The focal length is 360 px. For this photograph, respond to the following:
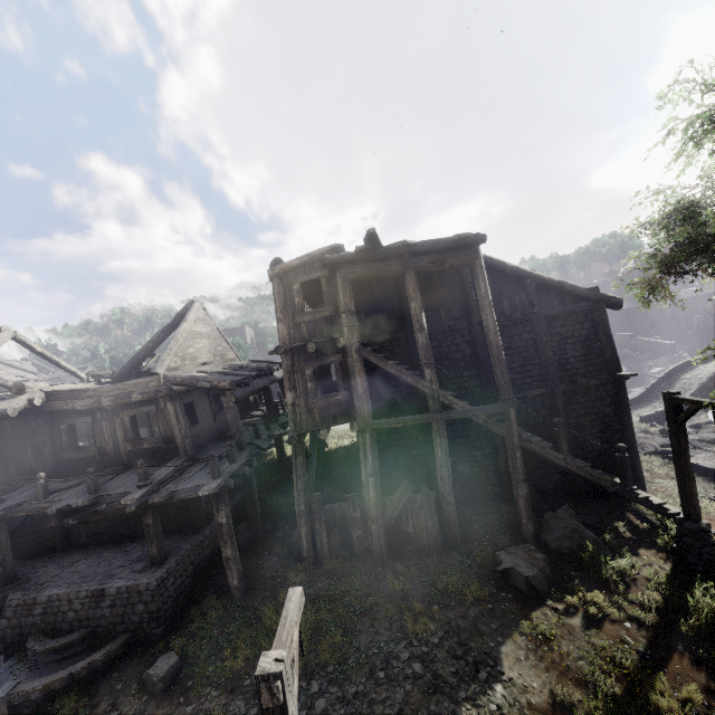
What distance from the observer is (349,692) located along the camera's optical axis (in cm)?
766

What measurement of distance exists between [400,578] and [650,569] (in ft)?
22.5

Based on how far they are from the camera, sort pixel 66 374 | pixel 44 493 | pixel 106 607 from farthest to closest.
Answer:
pixel 66 374 → pixel 44 493 → pixel 106 607

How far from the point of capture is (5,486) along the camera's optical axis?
1280cm

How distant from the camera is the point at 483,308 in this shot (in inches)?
458

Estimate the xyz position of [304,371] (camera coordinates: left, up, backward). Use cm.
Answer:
(174, -46, -1170)

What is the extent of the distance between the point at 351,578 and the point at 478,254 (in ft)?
35.4

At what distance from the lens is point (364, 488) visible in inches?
446

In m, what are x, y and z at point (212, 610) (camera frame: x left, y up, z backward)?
(4.08, -7.14, -10.09)

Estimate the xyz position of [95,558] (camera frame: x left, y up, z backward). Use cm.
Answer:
(859, -658, -1173)

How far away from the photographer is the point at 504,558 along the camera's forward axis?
10188 mm

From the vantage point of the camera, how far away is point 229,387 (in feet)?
41.7

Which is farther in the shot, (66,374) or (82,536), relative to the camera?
(66,374)

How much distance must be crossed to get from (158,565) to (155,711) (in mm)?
3443

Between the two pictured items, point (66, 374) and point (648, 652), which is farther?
point (66, 374)

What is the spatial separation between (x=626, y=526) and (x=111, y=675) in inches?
595

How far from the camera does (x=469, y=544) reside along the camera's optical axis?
1116cm

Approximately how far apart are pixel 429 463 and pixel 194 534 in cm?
864

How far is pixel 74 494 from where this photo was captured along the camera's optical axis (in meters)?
10.7

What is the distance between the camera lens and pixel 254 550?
1227cm

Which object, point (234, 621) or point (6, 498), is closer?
point (234, 621)

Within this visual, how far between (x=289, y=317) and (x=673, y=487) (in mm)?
16298

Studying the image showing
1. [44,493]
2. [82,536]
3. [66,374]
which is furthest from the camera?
[66,374]
